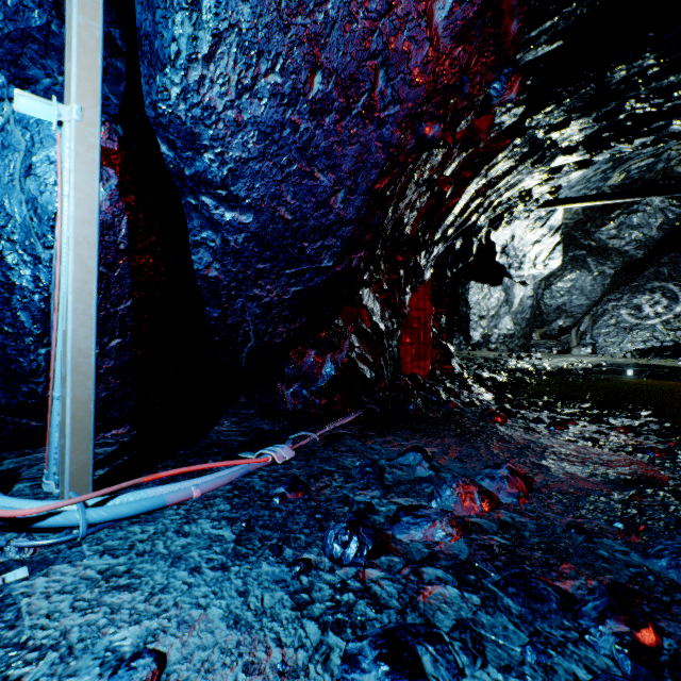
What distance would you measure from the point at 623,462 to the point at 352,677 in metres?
2.52

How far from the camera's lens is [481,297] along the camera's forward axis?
13273 millimetres

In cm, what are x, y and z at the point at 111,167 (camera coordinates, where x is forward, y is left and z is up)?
(220, 148, 112)

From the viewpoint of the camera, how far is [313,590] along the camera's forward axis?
120cm

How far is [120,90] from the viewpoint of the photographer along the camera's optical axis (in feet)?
7.24

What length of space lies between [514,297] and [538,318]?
186 centimetres

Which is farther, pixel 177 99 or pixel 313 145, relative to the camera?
pixel 313 145

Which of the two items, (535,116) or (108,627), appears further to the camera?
(535,116)

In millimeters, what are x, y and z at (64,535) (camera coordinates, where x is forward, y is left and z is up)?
(1460, 1184, -837)

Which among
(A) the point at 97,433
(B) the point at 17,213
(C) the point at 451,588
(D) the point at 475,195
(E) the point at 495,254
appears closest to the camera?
(C) the point at 451,588

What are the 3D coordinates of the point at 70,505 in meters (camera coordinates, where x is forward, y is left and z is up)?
(1.64, 1.30, -0.80)

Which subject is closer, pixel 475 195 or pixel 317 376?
pixel 317 376

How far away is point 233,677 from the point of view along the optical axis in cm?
88

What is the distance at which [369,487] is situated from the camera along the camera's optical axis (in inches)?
79.2

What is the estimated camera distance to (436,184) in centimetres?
326

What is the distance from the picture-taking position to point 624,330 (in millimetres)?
12953

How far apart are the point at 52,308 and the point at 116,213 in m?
0.86

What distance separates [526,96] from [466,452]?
11.2 ft

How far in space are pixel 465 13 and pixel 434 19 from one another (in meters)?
0.17

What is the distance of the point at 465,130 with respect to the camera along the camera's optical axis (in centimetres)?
266

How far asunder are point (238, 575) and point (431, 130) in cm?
268

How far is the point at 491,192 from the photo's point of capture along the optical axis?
4590mm

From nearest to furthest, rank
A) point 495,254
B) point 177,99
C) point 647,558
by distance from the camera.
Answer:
point 647,558, point 177,99, point 495,254
